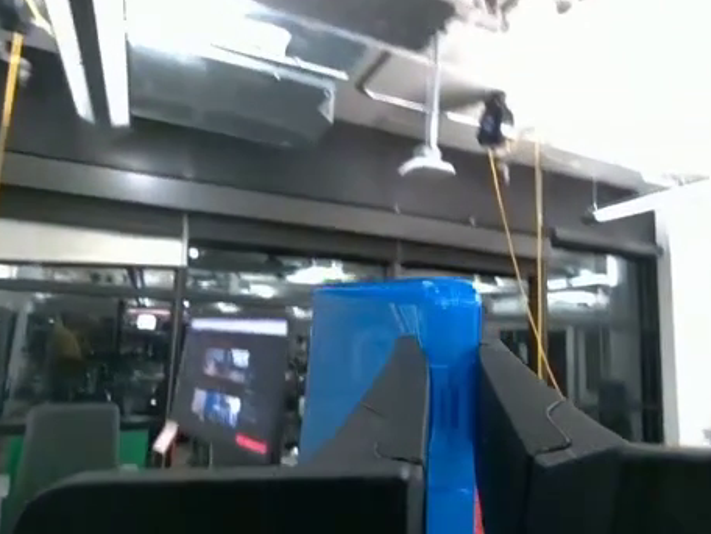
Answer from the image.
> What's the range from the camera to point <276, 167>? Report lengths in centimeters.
Roughly 380.5 cm.
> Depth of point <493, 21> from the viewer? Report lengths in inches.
Roughly 89.2 in.
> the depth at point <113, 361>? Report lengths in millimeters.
Roughly 3410 mm.
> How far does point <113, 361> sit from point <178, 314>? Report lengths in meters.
Roughly 0.494 m.
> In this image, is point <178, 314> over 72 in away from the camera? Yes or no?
Yes.
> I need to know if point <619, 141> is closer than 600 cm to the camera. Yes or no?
Yes.
